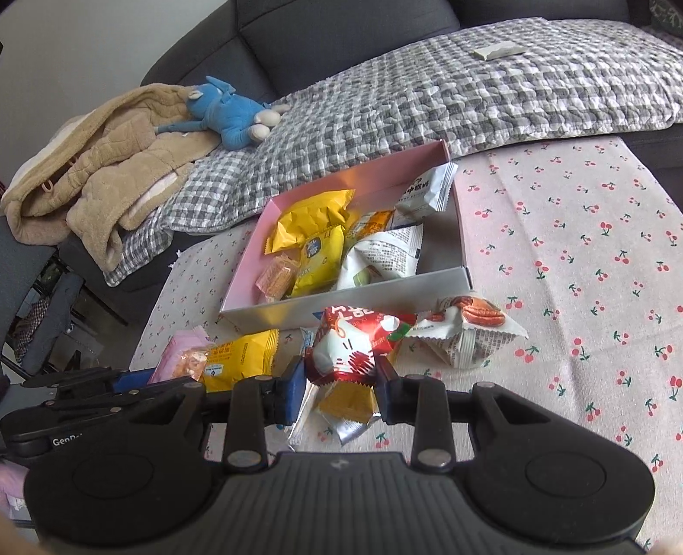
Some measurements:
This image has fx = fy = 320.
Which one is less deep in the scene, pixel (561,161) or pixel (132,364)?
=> Pixel (561,161)
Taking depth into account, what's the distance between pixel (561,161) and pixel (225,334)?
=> 46.1 centimetres
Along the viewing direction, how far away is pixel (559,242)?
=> 24.0 centimetres
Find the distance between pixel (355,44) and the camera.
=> 68.1 centimetres
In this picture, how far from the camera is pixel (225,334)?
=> 38.2 centimetres
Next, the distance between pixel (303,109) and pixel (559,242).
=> 61.6 centimetres
